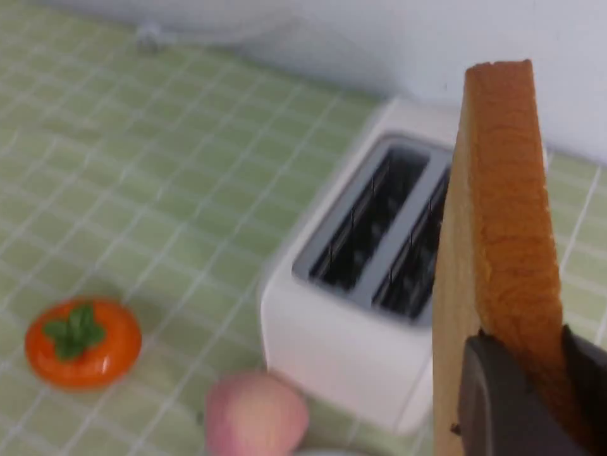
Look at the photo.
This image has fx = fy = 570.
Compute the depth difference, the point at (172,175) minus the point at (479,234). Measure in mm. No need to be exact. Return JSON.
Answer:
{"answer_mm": 516}
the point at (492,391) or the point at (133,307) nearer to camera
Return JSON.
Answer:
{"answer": "point at (492,391)"}
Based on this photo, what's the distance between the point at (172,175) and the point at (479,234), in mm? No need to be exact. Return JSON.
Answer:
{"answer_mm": 548}
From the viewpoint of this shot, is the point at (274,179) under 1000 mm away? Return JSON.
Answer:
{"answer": true}
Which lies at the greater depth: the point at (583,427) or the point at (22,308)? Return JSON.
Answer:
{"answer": "point at (22,308)"}
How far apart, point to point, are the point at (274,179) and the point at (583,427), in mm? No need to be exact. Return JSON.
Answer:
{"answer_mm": 534}
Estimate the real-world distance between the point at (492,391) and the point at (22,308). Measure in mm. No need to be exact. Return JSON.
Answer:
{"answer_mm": 538}
